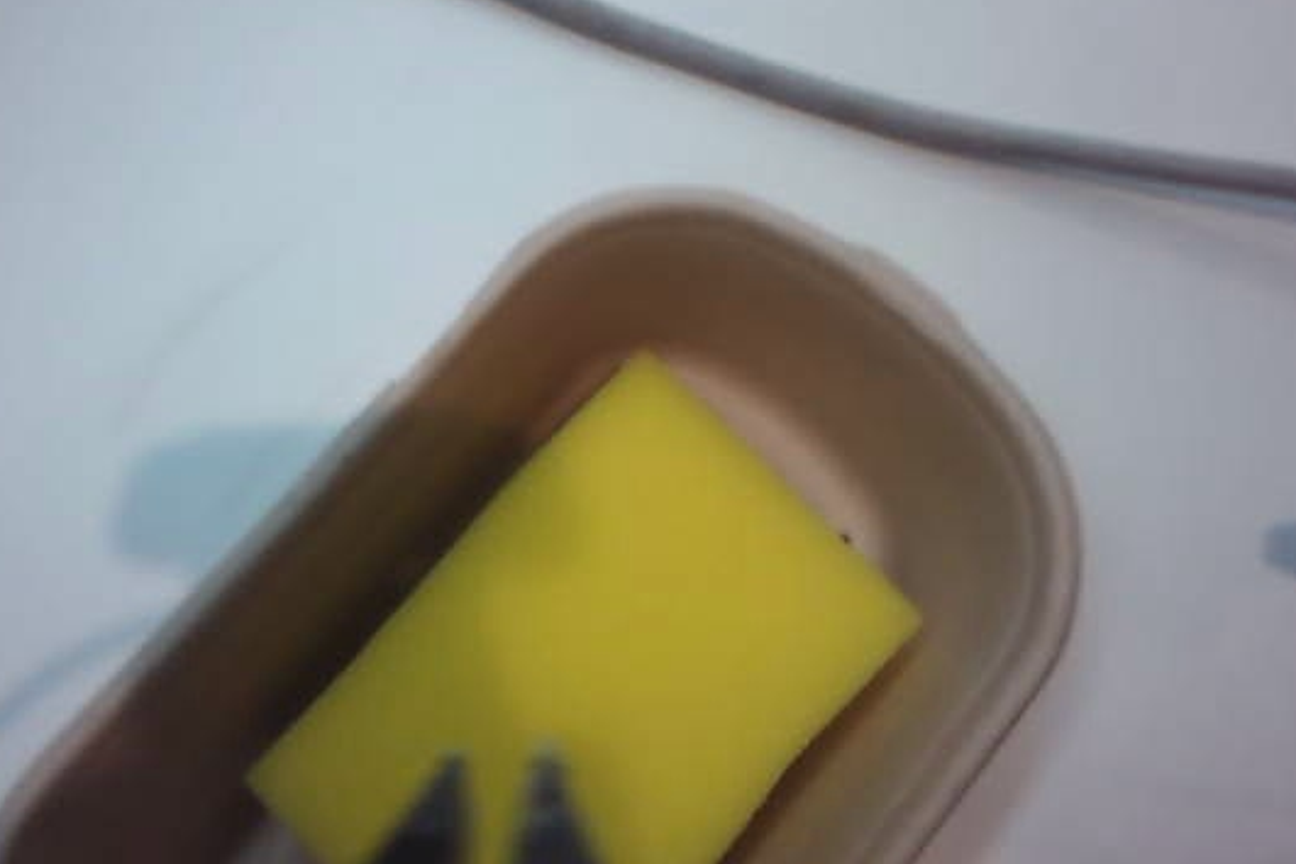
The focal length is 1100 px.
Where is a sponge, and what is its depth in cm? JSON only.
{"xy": [648, 613], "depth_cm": 19.5}
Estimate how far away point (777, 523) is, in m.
0.200
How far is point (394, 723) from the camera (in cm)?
18.8
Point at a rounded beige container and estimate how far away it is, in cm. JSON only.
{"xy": [133, 835], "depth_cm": 19.1}
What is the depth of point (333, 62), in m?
0.247
